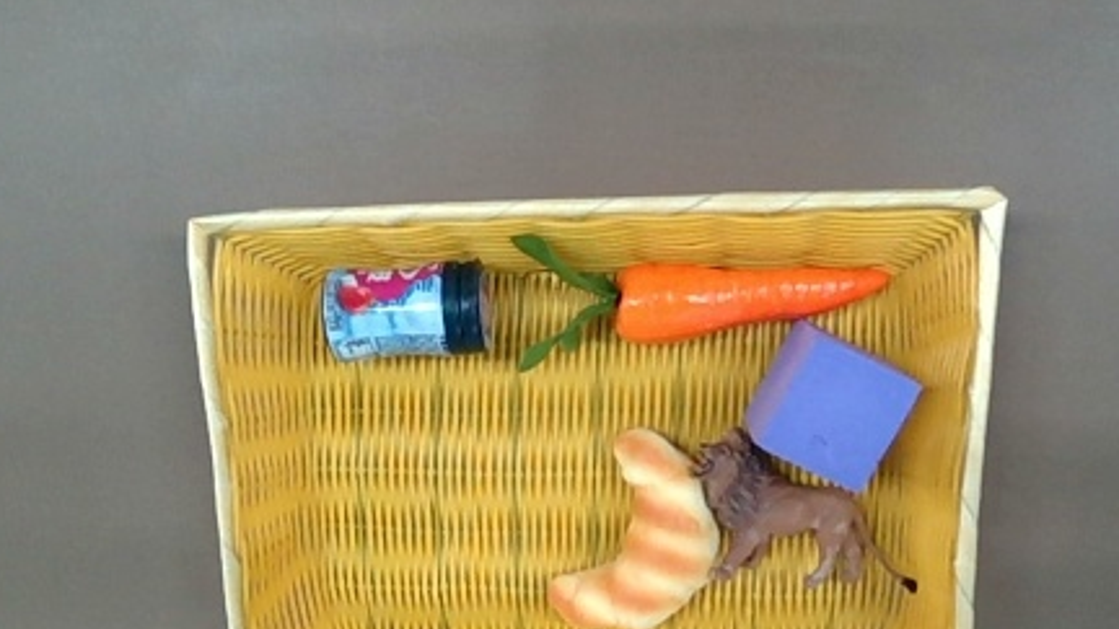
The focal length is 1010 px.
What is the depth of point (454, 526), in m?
0.570
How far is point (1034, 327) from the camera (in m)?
0.535
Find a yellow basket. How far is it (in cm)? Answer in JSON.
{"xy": [576, 210], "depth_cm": 47.0}
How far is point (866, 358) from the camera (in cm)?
48.2
